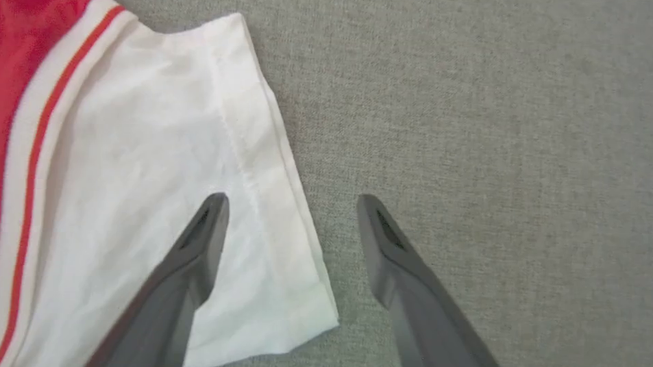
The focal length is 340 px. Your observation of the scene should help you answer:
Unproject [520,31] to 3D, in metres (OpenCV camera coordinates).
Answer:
(0.097, -0.076, 0.172)

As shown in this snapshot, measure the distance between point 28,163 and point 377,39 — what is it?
0.488ft

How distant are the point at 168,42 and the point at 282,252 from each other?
0.096 m

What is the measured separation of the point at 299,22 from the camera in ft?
0.483

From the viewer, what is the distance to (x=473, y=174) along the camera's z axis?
0.502 feet

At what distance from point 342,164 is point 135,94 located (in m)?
0.086

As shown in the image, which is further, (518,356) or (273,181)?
(518,356)

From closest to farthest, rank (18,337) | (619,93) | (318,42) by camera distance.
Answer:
(18,337)
(318,42)
(619,93)

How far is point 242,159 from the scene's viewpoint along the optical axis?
126mm

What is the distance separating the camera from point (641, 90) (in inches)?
7.29

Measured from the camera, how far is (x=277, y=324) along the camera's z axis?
130mm

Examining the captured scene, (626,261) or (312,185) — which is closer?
(312,185)

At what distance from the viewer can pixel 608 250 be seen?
6.52 inches

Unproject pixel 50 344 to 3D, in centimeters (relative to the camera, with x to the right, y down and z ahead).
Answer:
(-9.5, 5.6, 10.9)

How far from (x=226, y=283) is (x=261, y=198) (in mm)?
34

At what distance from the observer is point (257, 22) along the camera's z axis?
143 millimetres

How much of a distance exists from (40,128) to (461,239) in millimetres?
169

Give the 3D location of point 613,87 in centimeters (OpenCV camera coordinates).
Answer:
(14.7, -5.0, 18.0)

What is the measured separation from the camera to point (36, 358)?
0.107 metres

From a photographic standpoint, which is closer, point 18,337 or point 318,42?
point 18,337

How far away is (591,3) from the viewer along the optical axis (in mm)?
189

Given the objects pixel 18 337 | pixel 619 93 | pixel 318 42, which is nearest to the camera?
pixel 18 337

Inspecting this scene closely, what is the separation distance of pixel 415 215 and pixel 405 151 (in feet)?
0.089
